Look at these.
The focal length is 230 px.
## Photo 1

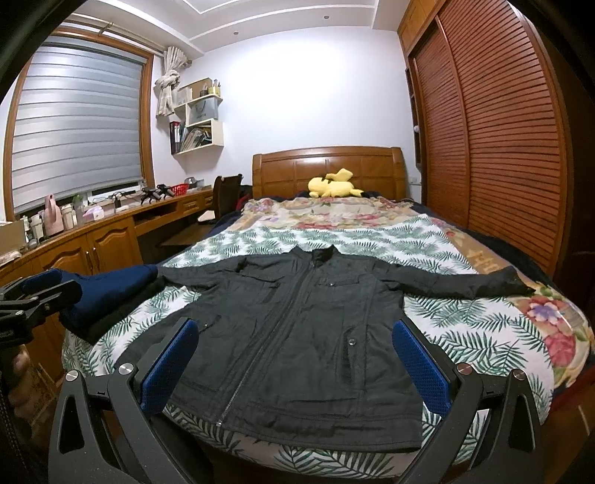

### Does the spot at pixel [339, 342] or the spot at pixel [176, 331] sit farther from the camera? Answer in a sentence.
That would be the spot at pixel [339, 342].

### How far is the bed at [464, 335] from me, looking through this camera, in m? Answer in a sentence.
That's 0.342 m.

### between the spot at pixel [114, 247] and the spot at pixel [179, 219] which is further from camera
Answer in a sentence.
The spot at pixel [179, 219] is further away.

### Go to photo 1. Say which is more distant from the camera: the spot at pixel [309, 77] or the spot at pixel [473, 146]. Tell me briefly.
Probably the spot at pixel [309, 77].

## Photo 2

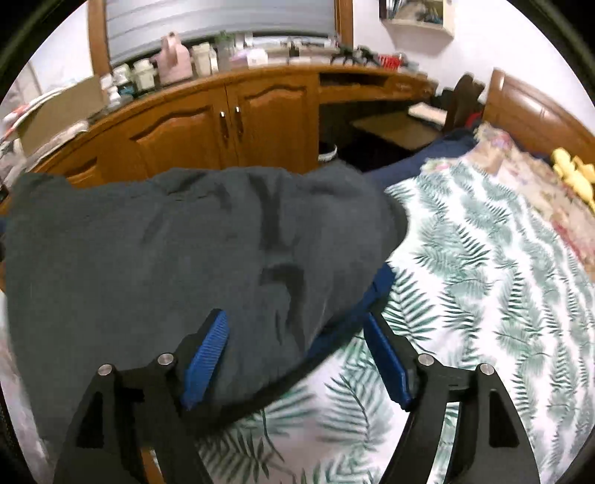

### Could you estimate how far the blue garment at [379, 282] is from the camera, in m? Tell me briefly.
About 0.203 m from the camera.

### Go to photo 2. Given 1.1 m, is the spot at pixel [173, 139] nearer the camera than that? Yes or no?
yes

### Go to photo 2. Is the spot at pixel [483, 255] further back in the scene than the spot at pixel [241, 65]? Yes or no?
no

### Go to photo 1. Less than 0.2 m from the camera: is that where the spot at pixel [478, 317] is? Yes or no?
no

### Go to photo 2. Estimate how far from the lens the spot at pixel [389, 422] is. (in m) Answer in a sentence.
The spot at pixel [389, 422] sits about 0.170 m away.

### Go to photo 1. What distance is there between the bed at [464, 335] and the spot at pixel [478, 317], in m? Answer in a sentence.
That's roughly 0.078 m.

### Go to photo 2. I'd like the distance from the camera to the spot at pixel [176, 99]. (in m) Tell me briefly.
Looks like 0.506 m.

